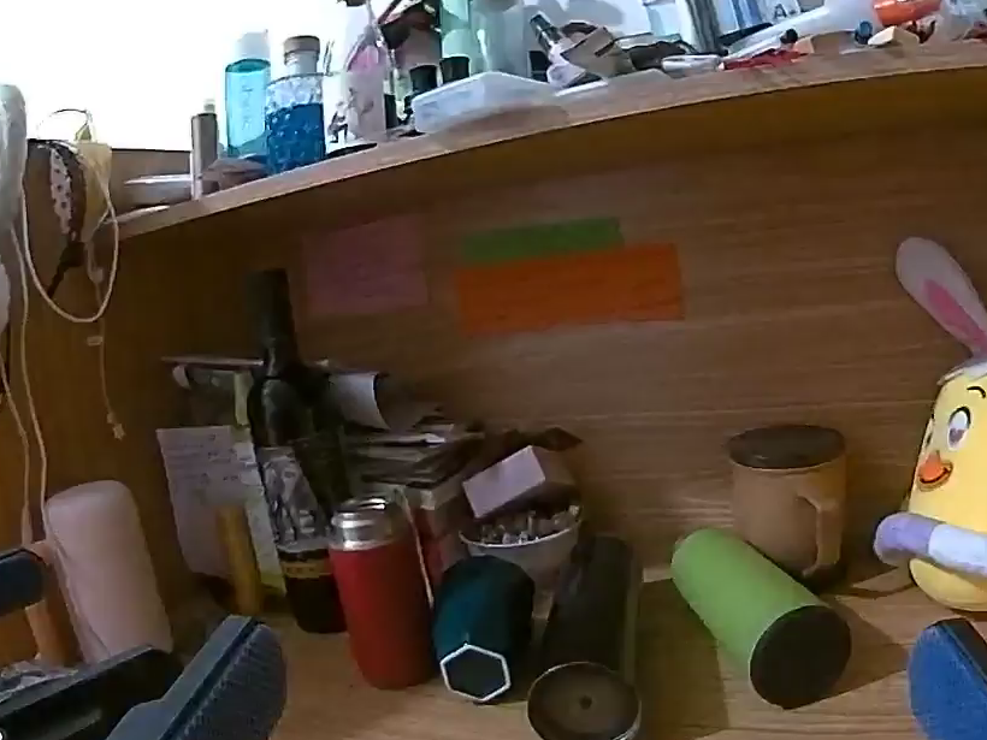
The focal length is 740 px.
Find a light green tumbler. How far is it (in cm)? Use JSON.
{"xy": [791, 643], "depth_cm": 39.9}
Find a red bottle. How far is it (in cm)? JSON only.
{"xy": [377, 556], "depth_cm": 45.9}
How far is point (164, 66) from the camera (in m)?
0.736
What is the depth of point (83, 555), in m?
0.453
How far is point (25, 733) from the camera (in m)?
0.098
